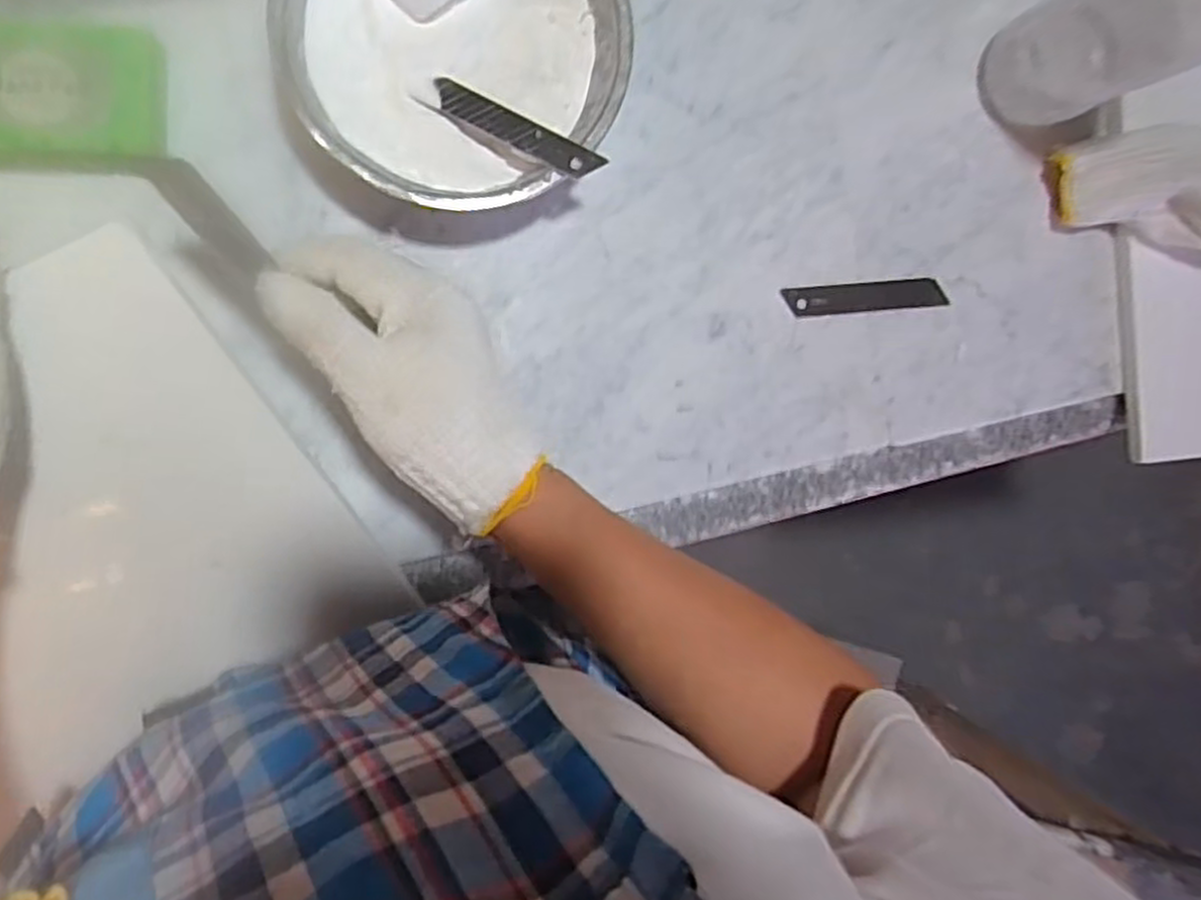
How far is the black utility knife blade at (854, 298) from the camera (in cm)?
45.7
